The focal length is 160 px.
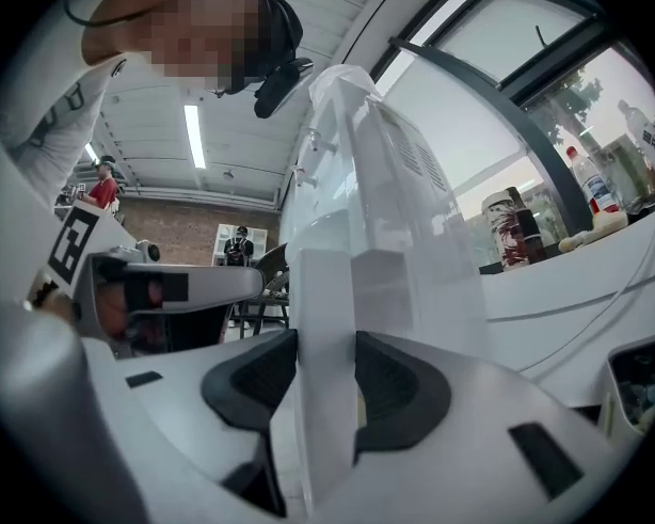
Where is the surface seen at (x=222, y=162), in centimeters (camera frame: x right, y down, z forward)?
(-194.1, -180.0, 234.9)

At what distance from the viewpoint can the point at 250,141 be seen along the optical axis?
2.055 meters

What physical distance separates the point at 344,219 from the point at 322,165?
24.5 centimetres

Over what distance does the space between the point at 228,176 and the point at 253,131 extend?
852mm

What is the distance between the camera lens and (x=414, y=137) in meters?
0.272

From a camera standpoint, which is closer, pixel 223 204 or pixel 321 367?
pixel 321 367

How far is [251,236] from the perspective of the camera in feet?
10.029

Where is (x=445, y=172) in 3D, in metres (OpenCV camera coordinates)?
(0.573, -0.431, 0.608)

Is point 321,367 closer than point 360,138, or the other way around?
point 321,367

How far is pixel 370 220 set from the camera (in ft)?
0.438

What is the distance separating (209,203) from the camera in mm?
2947

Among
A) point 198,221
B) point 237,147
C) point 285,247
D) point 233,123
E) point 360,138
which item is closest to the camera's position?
point 360,138

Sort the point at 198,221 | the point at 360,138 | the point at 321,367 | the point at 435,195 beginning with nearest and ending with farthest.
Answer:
the point at 321,367 < the point at 360,138 < the point at 435,195 < the point at 198,221

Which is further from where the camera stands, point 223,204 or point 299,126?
point 223,204

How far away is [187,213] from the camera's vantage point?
272.8 cm

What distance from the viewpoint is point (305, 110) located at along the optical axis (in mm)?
1676

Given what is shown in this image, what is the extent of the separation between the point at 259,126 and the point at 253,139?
265mm

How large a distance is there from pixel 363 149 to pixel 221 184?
386.9 cm

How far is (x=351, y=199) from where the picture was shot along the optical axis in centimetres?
15.0

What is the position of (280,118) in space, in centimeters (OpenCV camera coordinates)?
(-68.8, -202.8, 176.8)

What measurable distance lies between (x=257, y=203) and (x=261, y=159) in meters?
0.972

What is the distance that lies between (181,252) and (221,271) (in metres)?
3.742

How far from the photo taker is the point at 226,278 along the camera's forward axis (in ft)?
0.353
